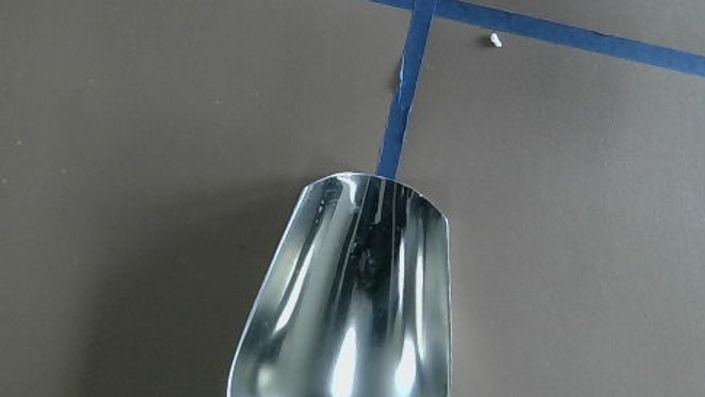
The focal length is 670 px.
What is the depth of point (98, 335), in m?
0.333
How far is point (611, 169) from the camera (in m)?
0.338
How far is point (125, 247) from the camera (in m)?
0.334
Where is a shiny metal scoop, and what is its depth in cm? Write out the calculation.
Location: (339, 381)
Opposite edges: (239, 347), (449, 347)
Size in pixels = 449 - 239 = 210 px
True size ≈ 9.8 cm
Depth = focal length · true size / size in pixels = 670 · 9.8 / 210 = 31.3 cm
